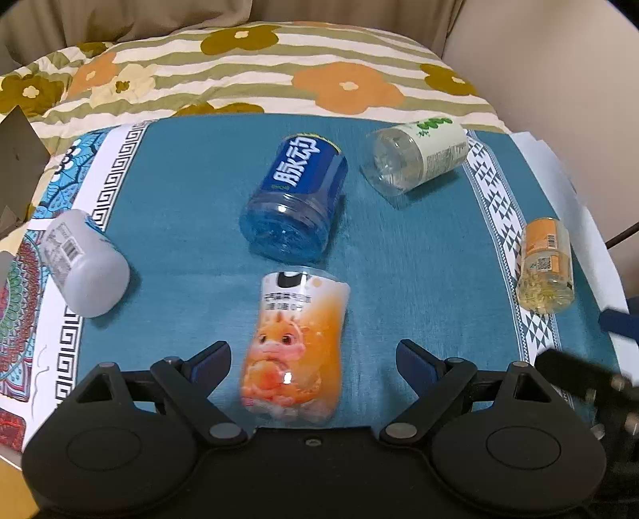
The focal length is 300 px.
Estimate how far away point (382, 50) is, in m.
0.79
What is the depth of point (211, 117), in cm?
31.1
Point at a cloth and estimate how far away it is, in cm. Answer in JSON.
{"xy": [429, 267], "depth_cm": 25.0}
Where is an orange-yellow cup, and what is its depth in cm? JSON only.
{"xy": [291, 373], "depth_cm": 14.9}
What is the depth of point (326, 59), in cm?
71.0
